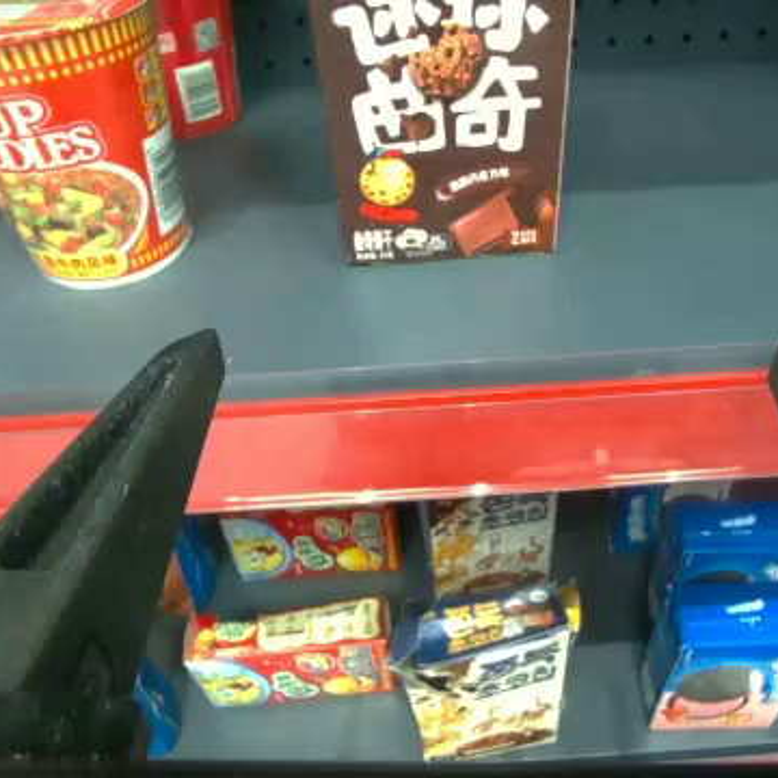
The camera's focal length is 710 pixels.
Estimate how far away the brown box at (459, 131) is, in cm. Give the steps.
Physical span ~ 8.1 cm
Edge pixels: (329, 131), (562, 131)
Span in pixels = 562 - 329 = 233 px
Distance from the camera = focal length * physical span / span in pixels = 710 * 8.1 / 233 = 24.7 cm
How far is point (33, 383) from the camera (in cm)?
24.0
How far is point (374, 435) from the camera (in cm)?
23.5
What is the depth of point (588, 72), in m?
0.435
